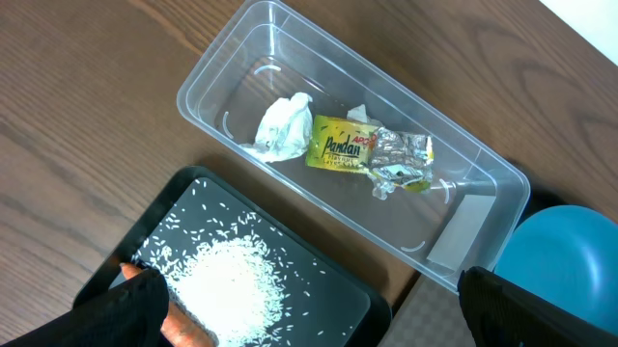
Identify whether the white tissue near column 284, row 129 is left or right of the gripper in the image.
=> Left.
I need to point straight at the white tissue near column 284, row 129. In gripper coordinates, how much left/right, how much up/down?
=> Left 2.8 cm and down 3.0 cm.
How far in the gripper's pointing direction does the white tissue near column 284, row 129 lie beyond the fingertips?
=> Approximately 24.2 cm.
